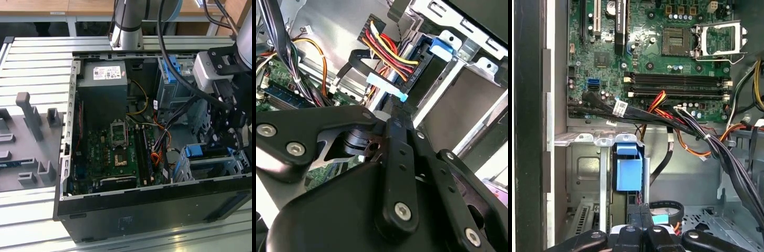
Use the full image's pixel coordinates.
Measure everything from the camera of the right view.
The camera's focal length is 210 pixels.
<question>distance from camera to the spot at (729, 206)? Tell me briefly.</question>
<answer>Measured from the camera, the spot at (729, 206) is 32.6 cm away.</answer>
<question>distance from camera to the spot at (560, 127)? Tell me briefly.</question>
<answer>Measured from the camera, the spot at (560, 127) is 26.1 cm away.</answer>
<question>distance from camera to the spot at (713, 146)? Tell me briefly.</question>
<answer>Measured from the camera, the spot at (713, 146) is 25.5 cm away.</answer>
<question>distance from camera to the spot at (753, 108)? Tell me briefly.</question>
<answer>Measured from the camera, the spot at (753, 108) is 34.3 cm away.</answer>
